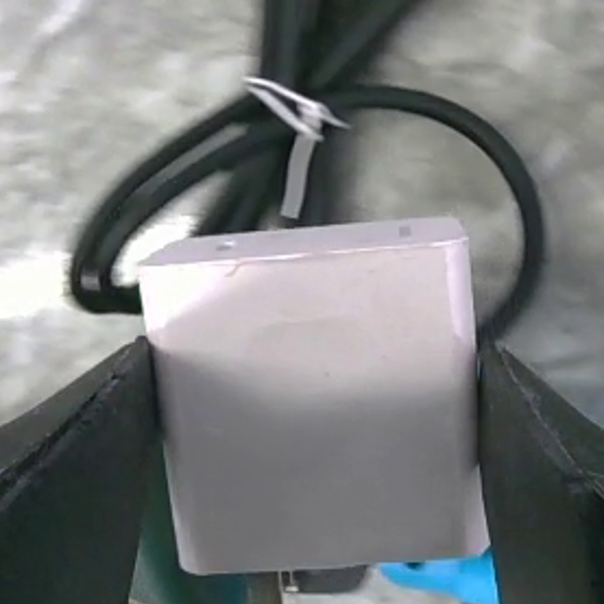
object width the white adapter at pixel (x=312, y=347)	0.051 m
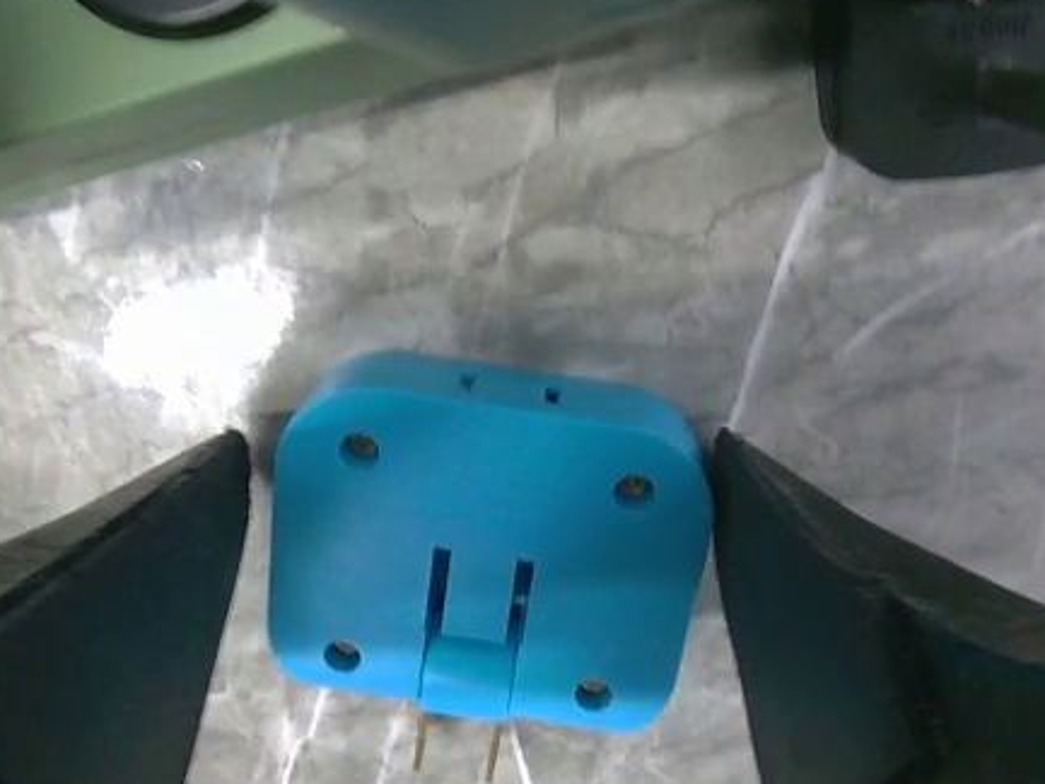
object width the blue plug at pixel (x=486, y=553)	0.062 m
